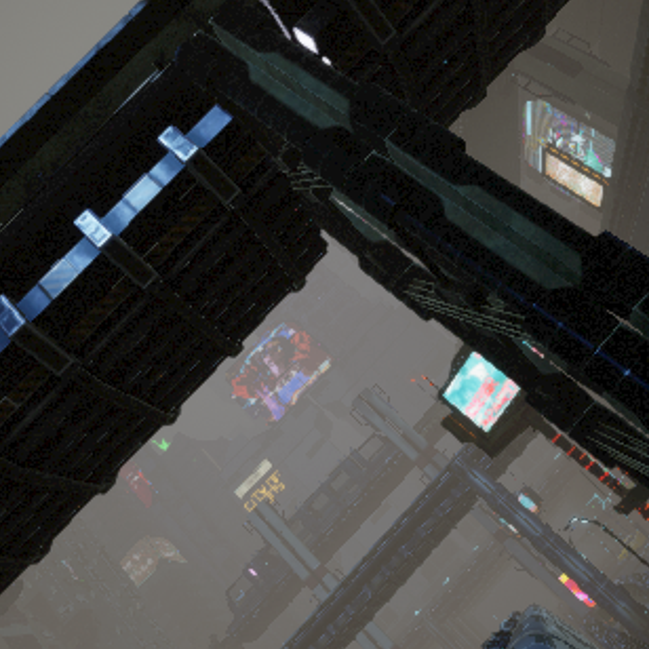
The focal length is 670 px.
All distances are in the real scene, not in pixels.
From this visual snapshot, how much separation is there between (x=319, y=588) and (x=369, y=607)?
974 inches

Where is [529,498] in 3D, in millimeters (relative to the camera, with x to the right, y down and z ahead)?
(12482, 10564, 40140)

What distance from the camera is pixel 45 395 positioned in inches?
305

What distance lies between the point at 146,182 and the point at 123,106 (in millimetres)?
1025

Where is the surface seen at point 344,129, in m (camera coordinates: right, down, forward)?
(0.22, -2.05, 7.19)

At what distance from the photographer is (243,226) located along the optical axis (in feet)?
26.6

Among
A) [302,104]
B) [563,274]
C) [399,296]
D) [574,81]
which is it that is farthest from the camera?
[574,81]

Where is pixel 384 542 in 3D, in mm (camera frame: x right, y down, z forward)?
(3125, 11275, 34347)

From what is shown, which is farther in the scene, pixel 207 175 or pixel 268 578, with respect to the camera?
pixel 268 578

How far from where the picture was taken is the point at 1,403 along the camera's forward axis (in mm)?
7524

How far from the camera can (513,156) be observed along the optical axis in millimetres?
44120

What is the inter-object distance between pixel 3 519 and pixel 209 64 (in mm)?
6048

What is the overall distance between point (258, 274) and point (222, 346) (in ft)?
3.67

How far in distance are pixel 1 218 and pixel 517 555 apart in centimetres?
5350

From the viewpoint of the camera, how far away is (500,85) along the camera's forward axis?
120 ft

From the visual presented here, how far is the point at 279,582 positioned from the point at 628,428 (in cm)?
5685

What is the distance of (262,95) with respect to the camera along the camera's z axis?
769 cm

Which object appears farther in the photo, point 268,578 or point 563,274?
point 268,578

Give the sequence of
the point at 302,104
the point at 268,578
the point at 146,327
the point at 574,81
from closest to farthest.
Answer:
1. the point at 302,104
2. the point at 146,327
3. the point at 574,81
4. the point at 268,578

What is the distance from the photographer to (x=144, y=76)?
827 cm

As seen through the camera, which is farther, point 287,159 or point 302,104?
point 287,159

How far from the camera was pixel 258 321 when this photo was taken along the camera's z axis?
32.8 ft

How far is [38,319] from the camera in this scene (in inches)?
298
